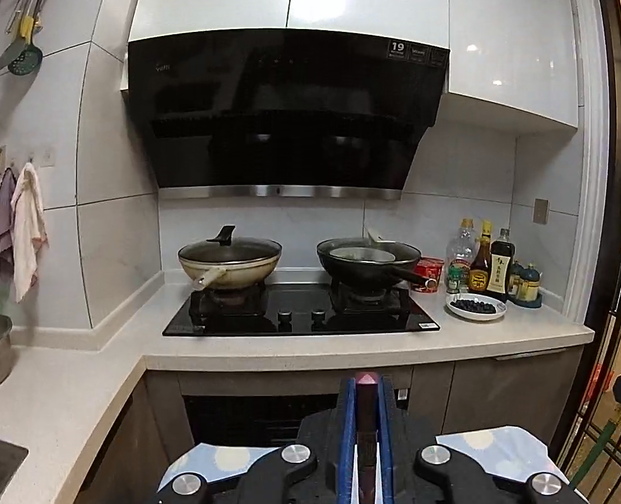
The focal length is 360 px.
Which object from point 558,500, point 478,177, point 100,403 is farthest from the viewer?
point 478,177

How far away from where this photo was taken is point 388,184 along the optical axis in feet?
4.109

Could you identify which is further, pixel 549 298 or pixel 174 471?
pixel 549 298

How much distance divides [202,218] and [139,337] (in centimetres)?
56.5

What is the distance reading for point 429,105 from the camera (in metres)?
0.929

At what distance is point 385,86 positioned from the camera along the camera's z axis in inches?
35.56

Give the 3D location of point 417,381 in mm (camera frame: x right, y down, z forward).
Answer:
(274, 337, 853)

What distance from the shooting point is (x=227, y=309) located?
3.381 ft

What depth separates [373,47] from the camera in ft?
2.749

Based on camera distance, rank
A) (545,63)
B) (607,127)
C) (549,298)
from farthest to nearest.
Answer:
(549,298) > (545,63) > (607,127)

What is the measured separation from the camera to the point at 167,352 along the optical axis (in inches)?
30.91

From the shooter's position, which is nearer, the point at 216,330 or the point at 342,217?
the point at 216,330

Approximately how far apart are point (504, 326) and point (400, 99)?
738 mm

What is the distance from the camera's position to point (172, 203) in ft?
4.220

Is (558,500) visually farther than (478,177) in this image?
No

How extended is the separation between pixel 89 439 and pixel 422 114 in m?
1.109

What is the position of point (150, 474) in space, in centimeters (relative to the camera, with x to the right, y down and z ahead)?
(-42.7, 53.0, 70.3)

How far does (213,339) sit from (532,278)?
1.075 meters

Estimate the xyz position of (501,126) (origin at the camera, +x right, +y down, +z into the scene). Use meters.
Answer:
(0.722, -0.518, 1.198)

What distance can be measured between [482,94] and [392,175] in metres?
0.438

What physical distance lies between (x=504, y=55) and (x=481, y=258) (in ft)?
2.429

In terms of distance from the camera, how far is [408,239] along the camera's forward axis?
137.9 cm

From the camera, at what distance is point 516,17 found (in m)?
0.841
